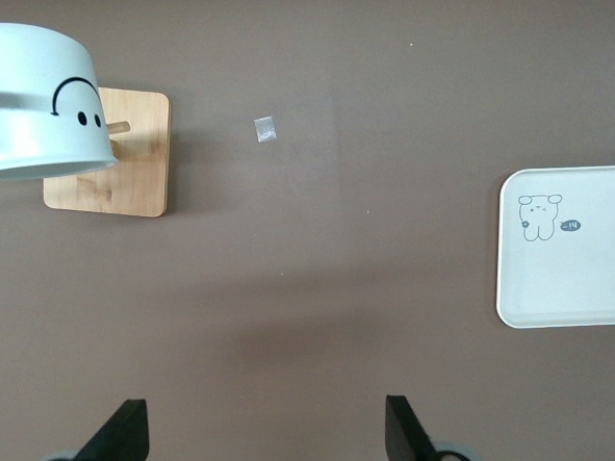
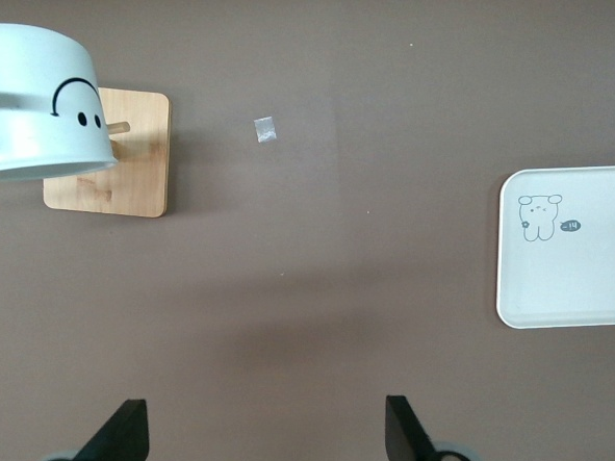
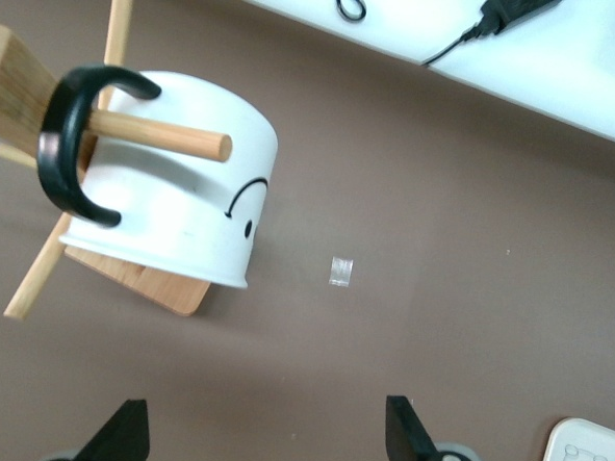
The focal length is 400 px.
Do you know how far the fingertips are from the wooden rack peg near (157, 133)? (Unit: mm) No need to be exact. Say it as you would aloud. One hundred thirteen millimetres
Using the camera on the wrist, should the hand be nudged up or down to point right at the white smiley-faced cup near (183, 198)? Up
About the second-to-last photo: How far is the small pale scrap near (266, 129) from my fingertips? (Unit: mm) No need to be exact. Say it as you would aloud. Four hundred thirty-two millimetres
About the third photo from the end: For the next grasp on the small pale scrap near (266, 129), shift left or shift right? Left
